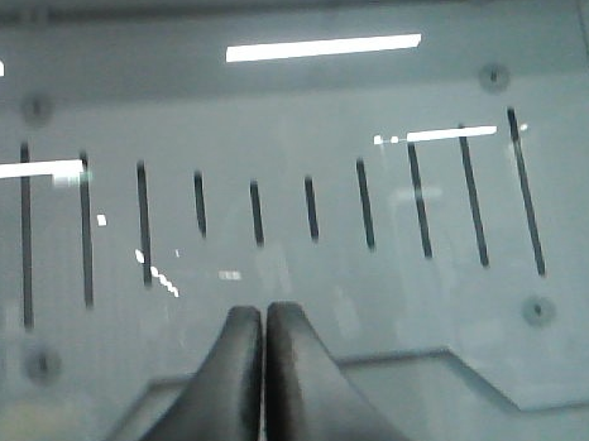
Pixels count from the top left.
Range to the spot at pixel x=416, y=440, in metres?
1.26 metres.
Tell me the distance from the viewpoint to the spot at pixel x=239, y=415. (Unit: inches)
3 inches.
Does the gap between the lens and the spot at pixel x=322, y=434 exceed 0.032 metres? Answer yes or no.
Yes.
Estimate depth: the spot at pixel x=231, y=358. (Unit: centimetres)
9 centimetres.
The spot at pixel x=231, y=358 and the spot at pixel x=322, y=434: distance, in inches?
1 inch.
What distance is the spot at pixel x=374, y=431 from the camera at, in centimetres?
8 centimetres.
